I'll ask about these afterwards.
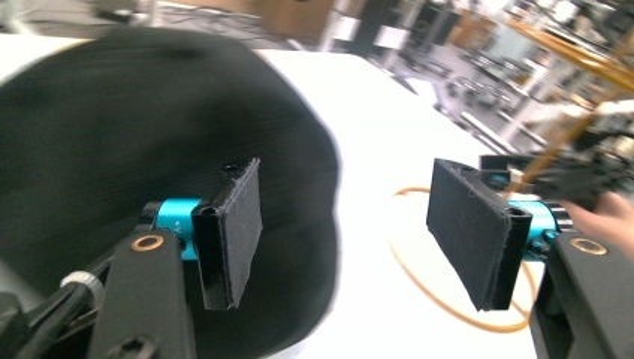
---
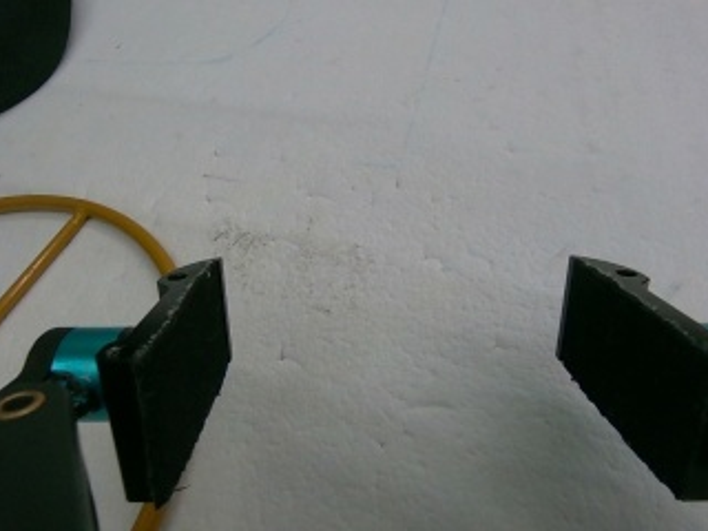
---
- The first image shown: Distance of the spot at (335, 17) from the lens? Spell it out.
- Two thousand ninety millimetres.
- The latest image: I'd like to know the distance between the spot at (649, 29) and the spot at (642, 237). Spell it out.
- One hundred seven millimetres.
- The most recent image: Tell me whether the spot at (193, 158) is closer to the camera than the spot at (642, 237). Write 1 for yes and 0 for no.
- 0
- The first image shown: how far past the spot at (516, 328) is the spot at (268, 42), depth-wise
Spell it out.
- Two thousand sixty-four millimetres.
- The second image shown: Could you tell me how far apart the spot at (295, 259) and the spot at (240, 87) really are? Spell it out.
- Ninety-six millimetres.
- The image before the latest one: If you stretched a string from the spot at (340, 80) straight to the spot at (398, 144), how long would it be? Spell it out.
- One hundred seventy-seven millimetres.
